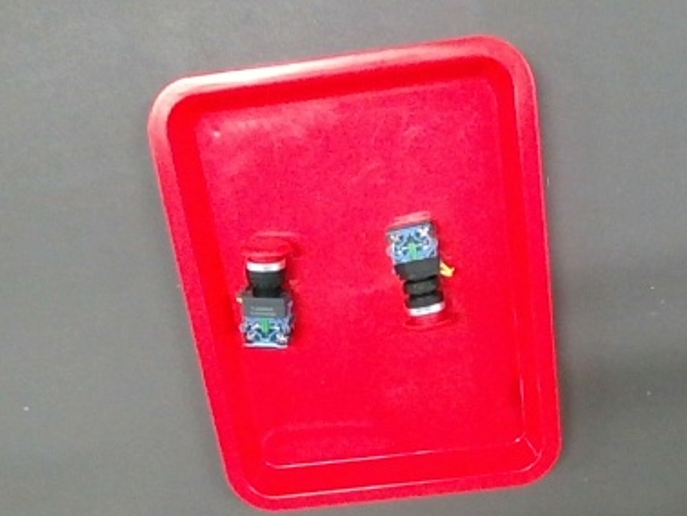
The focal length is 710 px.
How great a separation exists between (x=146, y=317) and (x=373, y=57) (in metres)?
0.262

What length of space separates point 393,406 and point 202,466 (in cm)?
16.9

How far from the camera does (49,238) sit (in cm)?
56.1

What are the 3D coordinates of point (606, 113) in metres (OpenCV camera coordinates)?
(0.187, -0.102, 0.497)

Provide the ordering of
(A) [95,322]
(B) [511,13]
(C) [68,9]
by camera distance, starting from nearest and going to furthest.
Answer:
(B) [511,13] → (C) [68,9] → (A) [95,322]

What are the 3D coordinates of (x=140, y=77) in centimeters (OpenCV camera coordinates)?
(-14.2, -12.6, 52.9)

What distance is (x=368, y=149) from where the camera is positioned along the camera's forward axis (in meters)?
0.521

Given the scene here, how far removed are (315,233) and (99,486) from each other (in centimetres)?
28.9

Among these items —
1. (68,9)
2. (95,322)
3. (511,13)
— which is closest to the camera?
(511,13)

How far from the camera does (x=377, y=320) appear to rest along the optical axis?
545mm

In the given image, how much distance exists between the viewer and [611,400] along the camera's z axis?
53.7 cm

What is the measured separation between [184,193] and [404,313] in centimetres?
18.3

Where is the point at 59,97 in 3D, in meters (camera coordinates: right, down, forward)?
(-0.202, -0.113, 0.538)

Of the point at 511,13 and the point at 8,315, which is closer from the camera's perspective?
the point at 511,13

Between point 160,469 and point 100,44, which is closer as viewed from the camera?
point 100,44

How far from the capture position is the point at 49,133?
1.786 feet

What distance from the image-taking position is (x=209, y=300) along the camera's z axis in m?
0.538

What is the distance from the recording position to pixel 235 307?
55.4 centimetres

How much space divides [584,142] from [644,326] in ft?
0.488

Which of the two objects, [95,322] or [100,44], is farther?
[95,322]

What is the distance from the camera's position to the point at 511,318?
20.97 inches

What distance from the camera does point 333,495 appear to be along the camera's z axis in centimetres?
55.8

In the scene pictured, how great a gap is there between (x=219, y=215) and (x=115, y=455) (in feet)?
0.737
